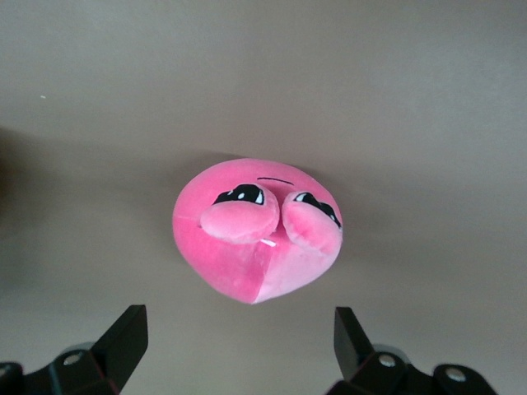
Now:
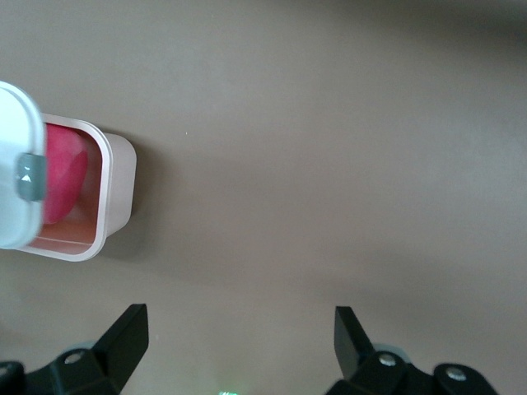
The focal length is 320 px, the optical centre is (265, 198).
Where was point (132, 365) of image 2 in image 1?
on the gripper
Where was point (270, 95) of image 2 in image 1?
[173, 20]
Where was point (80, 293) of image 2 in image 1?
out of view
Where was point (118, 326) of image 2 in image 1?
on the gripper
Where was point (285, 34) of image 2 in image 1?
out of view
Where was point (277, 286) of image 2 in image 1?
[225, 310]
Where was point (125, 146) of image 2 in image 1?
out of view
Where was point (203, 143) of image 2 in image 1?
[74, 114]
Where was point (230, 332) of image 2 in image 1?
[170, 372]
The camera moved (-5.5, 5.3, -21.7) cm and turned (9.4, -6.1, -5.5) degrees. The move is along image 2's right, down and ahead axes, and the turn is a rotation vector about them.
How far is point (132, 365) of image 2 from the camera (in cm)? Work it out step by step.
Same point in image 1: it moves with the camera, so can't triangulate
Depth ≈ 13.3 cm
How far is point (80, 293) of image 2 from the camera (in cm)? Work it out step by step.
Same point in image 1: out of view, so can't triangulate
Depth ≈ 70.8 cm
